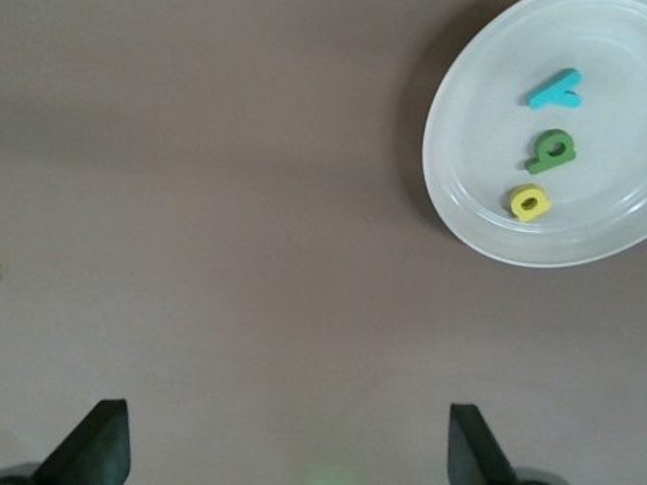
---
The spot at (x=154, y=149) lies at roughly 364 millimetres from the camera.
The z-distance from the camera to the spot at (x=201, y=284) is 428 millimetres.
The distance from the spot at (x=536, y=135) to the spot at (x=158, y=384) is 374 millimetres.
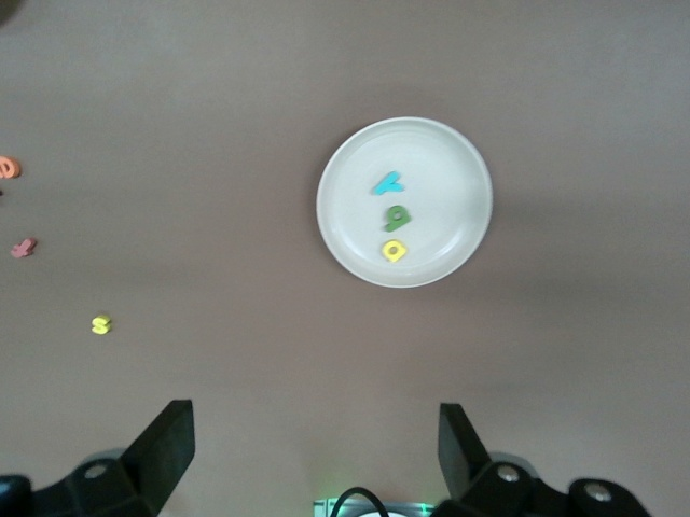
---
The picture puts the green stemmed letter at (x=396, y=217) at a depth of 500 millimetres.
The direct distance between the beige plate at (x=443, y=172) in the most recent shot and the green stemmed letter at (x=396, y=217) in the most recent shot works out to 75 millimetres.
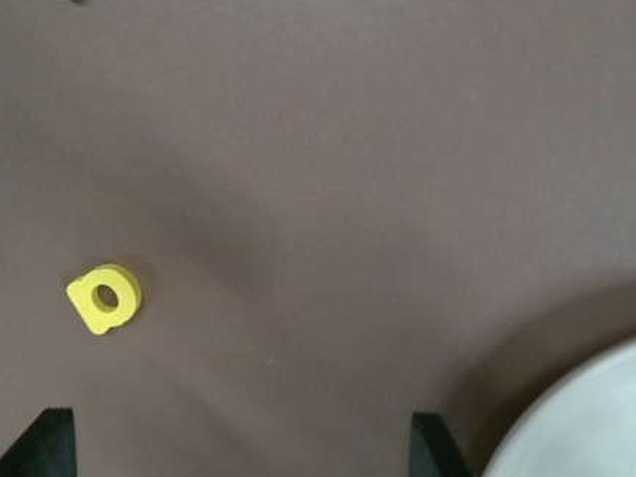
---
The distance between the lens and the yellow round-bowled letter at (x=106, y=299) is 228 millimetres.
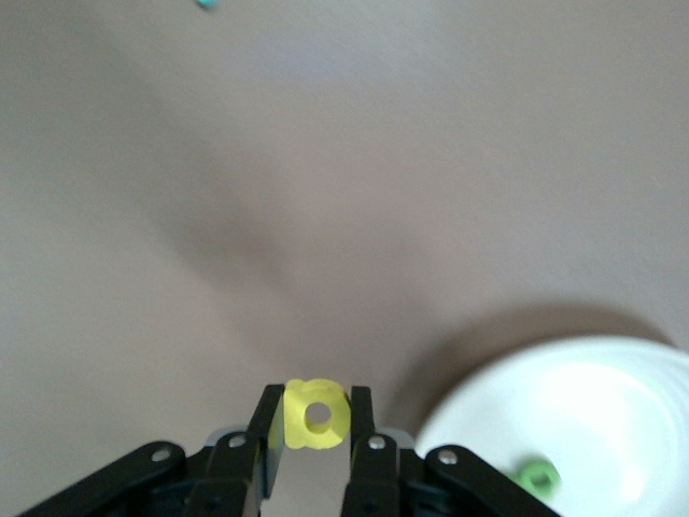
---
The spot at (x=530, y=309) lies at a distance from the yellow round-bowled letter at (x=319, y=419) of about 133 millimetres.
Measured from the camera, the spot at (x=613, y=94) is 198 millimetres away.
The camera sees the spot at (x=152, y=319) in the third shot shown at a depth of 230 millimetres.
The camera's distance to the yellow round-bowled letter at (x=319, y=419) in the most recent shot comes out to 168 millimetres.
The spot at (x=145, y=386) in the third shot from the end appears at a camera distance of 600 millimetres.
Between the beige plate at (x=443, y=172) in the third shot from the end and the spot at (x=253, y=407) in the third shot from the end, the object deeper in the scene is the spot at (x=253, y=407) in the third shot from the end.
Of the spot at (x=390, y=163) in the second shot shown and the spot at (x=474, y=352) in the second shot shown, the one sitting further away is the spot at (x=474, y=352) in the second shot shown.
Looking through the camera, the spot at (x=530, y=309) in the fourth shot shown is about 229 millimetres away.
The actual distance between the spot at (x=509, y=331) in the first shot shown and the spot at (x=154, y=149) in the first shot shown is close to 318 millimetres.
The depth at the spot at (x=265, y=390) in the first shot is 497 millimetres.
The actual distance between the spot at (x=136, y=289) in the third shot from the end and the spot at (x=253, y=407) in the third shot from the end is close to 234 millimetres.
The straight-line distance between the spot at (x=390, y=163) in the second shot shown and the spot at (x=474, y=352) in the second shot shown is 280 millimetres.
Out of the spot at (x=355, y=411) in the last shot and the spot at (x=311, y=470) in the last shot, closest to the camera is the spot at (x=355, y=411) in the last shot.
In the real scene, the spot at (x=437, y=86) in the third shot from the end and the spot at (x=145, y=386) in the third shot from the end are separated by 560 millimetres, point to point.
